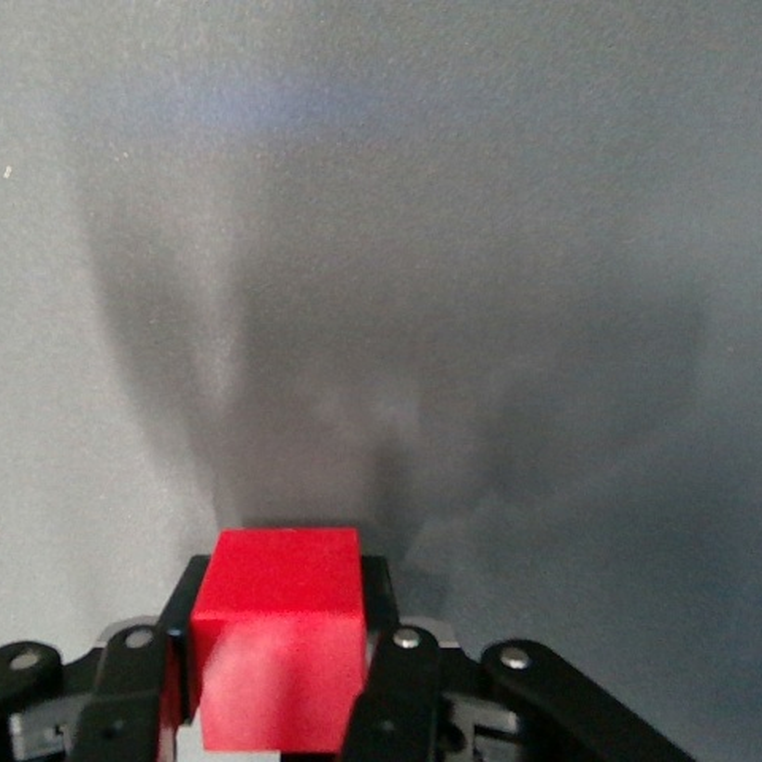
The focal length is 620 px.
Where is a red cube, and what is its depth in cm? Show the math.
Pixel: (277, 618)
Edge pixels: (192, 640), (365, 640)
Size in pixels = 365 - 192 = 173 px
True size ≈ 3.3 cm
Depth = focal length * true size / size in pixels = 620 * 3.3 / 173 = 11.8 cm
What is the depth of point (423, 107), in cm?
12.5
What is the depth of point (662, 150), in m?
0.126
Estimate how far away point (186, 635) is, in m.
0.124
